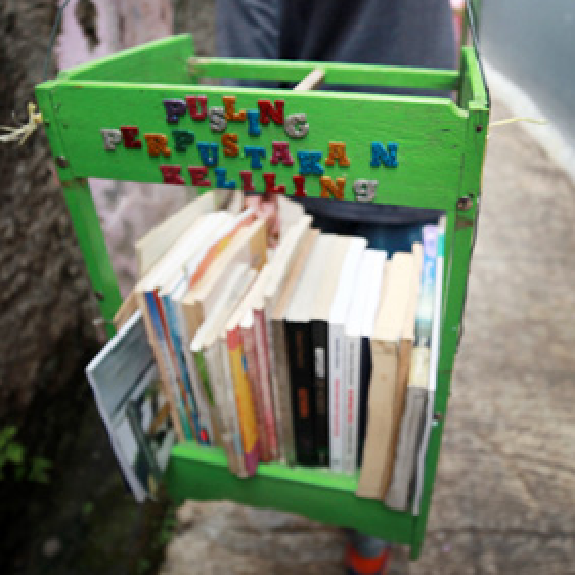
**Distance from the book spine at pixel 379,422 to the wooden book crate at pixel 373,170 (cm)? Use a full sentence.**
The actual distance between the wooden book crate at pixel 373,170 and the book spine at pixel 379,422 is close to 32.2 cm.

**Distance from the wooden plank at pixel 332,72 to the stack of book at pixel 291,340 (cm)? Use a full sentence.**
The actual distance between the stack of book at pixel 291,340 and the wooden plank at pixel 332,72 is close to 38.5 cm.

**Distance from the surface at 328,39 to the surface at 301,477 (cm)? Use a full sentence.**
The actual distance between the surface at 301,477 and the surface at 328,39 is close to 72.4 cm.

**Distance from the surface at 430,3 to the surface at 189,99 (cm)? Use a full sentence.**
The actual distance between the surface at 189,99 and the surface at 430,3 is close to 50.9 cm.

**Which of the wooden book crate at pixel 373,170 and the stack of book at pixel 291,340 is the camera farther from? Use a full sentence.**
Ranking the wooden book crate at pixel 373,170 and the stack of book at pixel 291,340 by depth, the farther comes out as the stack of book.

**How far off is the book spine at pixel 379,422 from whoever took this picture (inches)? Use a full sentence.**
The book spine at pixel 379,422 has a depth from the camera of 33.0 in.

